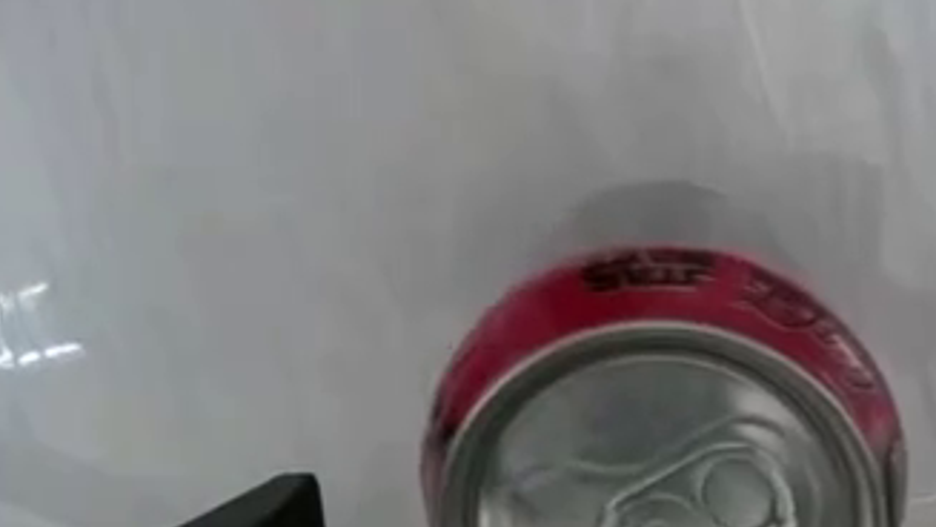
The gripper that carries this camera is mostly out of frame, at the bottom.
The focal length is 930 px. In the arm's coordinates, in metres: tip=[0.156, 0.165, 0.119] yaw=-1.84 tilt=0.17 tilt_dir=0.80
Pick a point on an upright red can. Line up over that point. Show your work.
Upright red can: pixel (665, 519)
Going straight down, the gripper lands at: (678, 477)
Gap right in the picture: about -0.001 m
Gap up in the picture: about -0.005 m
Picture right, in the arm's axes = (cos(yaw), sin(yaw)) = (cos(-1.84), sin(-1.84)) = (-0.266, -0.964)
Picture up, in the arm's axes = (-sin(yaw), cos(yaw)) = (0.964, -0.266)
Move = gap right * picture right + gap up * picture up = -0.001 * (-0.266, -0.964) + (-0.005) * (0.964, -0.266) = (-0.005, 0.002) m
Target = tip + move = (0.156, 0.165) + (-0.005, 0.002) = (0.151, 0.167) m
Distance to move = sqrt((-0.005)^2 + 0.002^2) = 0.005 m
Lined up before moving (within 0.02 m)? 0.005 < 0.02, so yes
